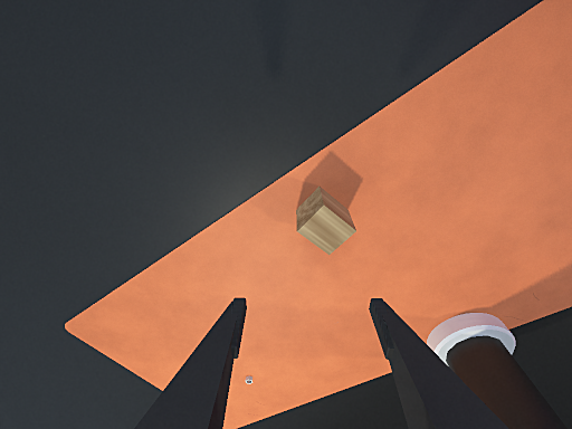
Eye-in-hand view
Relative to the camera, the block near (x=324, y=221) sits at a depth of 8.3 inches.
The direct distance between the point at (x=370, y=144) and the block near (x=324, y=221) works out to 2.9 inches.
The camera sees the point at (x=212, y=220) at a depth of 10.1 inches.
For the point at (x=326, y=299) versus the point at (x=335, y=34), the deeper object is the point at (x=326, y=299).
